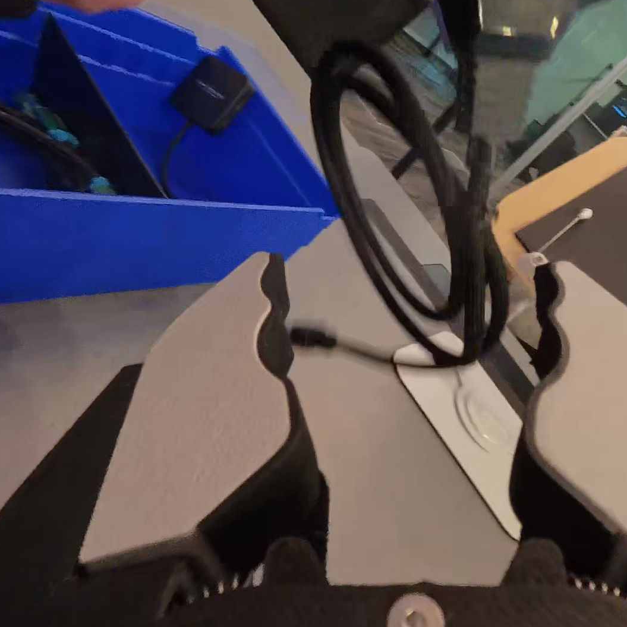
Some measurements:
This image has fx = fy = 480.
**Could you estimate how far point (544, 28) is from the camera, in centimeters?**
It's about 10.4 centimeters away.

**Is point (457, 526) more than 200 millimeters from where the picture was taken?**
Yes

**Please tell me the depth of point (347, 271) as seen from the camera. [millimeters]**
Roughly 558 millimeters from the viewpoint.

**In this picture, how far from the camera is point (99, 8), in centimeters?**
Looks like 12.9 centimeters.

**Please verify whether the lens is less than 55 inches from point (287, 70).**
Yes

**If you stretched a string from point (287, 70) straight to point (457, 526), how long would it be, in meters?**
They're about 0.804 meters apart.

